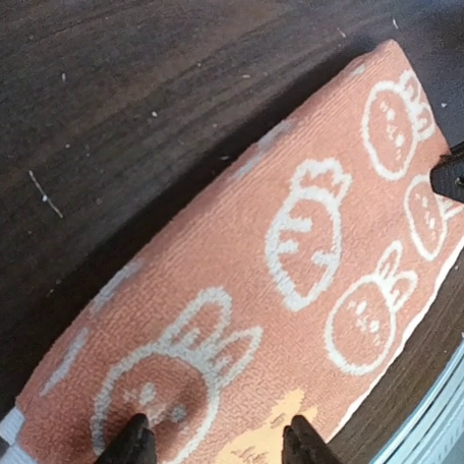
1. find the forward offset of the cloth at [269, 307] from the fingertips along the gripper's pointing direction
1.5 in.
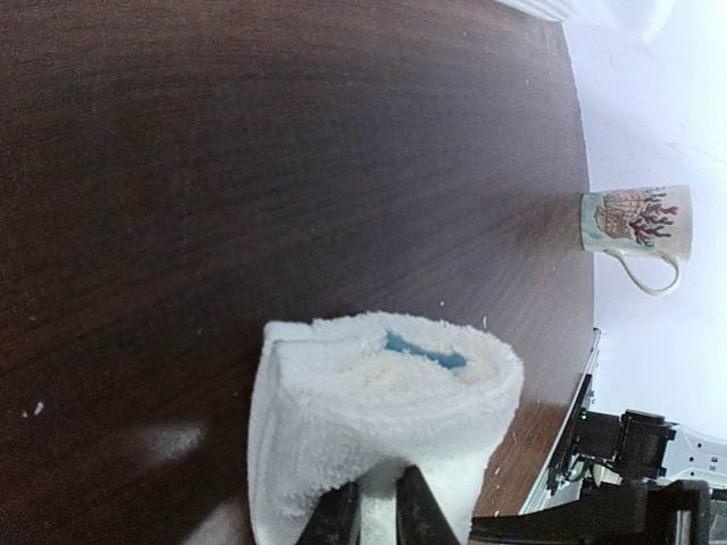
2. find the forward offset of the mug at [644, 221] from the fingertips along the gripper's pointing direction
11.4 in.
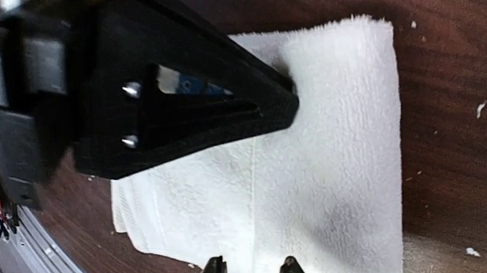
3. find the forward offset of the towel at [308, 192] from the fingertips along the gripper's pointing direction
1.2 in.
